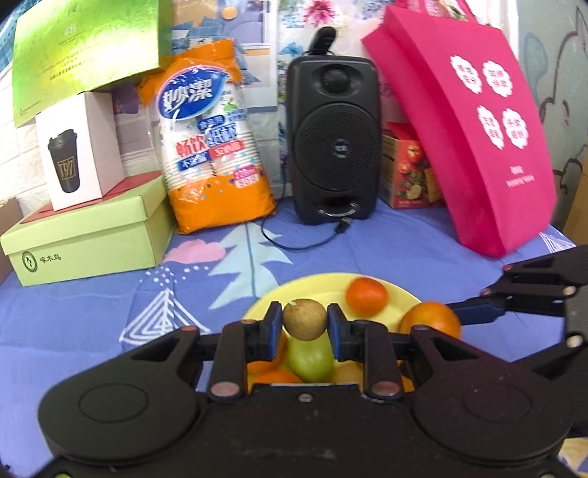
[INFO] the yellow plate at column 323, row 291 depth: 26.7cm
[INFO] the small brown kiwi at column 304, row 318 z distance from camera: 14.1cm
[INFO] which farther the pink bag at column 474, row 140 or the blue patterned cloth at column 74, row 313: the pink bag
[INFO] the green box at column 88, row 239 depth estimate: 25.9cm
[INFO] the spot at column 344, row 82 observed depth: 29.4cm
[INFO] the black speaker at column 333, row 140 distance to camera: 32.0cm
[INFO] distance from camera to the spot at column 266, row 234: 36.2cm
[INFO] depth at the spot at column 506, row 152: 32.3cm
